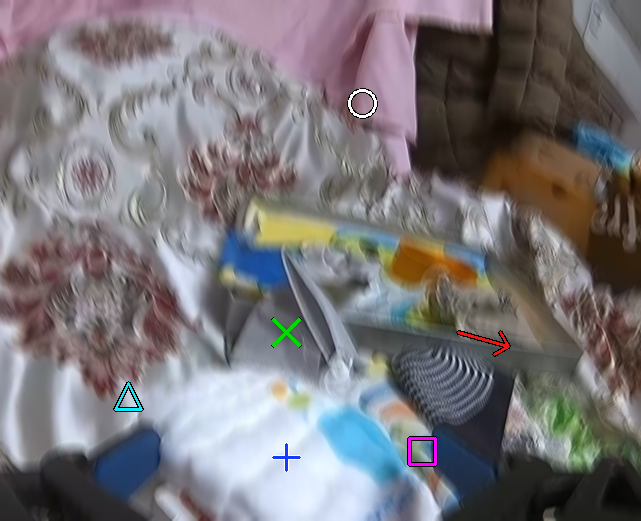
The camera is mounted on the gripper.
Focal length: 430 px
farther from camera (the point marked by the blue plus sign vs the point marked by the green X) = point marked by the green X
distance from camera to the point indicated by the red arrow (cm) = 34.6
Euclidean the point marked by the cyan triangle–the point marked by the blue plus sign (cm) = 12.1
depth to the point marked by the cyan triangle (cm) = 20.9
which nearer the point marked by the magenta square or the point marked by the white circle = point marked by the magenta square
